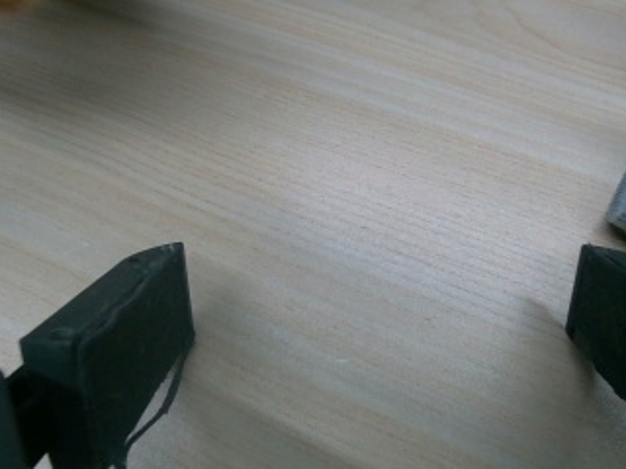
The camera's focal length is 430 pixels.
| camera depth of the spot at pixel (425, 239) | 4 in. |
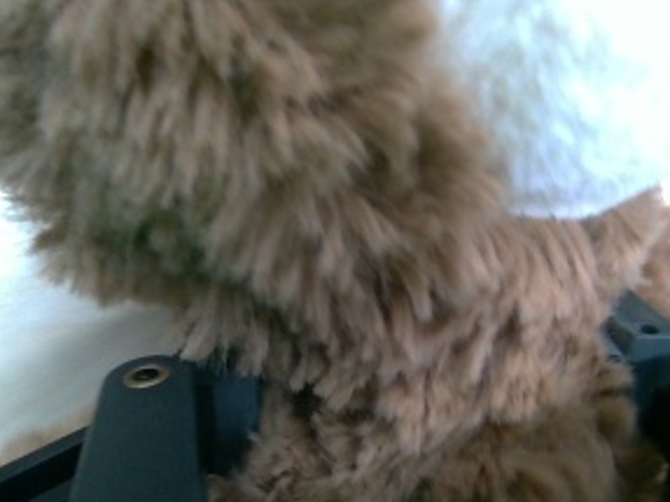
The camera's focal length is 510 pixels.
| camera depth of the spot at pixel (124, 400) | 3 in. |
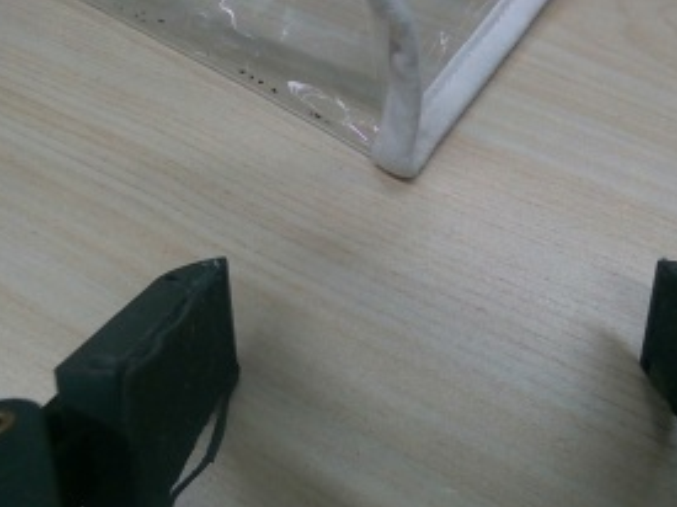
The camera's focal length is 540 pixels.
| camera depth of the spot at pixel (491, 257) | 4 in. |
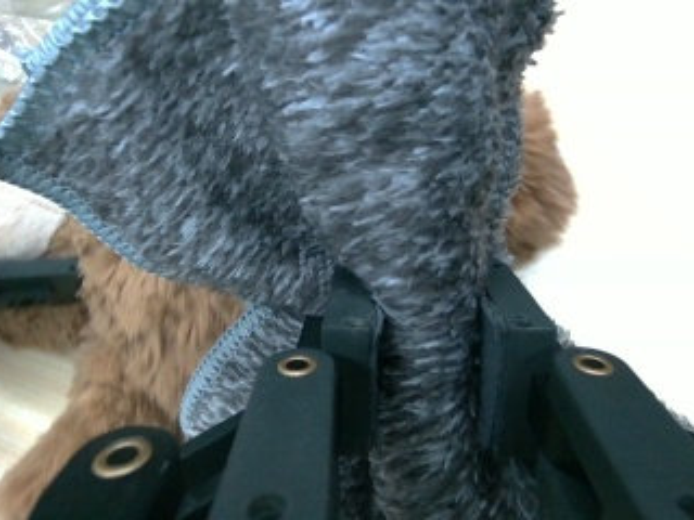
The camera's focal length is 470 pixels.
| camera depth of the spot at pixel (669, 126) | 11 in. |
